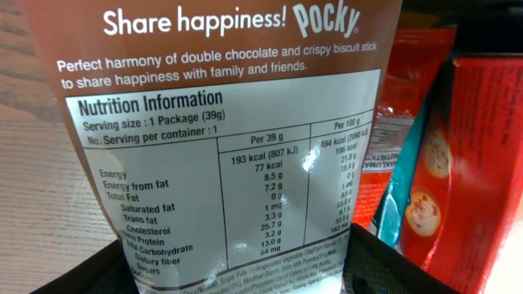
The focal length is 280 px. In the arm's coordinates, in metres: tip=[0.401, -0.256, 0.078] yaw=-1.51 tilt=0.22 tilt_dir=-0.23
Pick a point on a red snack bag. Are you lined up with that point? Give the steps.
Red snack bag: at (421, 48)
Spot straight below the gripper: (244, 237)
Gap right in the picture: about 0.065 m
Gap up in the picture: about 0.064 m
Picture right, in the arm's axes = (cos(yaw), sin(yaw)) = (cos(-1.51), sin(-1.51)) = (0.061, -0.998)
Picture up, in the arm's axes = (-sin(yaw), cos(yaw)) = (0.998, 0.061)
Move = gap right * picture right + gap up * picture up = 0.065 * (0.061, -0.998) + 0.064 * (0.998, 0.061) = (0.068, -0.061) m
Target = tip + move = (0.401, -0.256) + (0.068, -0.061) = (0.469, -0.317) m
Length of the move = sqrt(0.068^2 + (-0.061)^2) = 0.091 m
Lined up (within 0.02 m)? 0.091 >= 0.02, so no
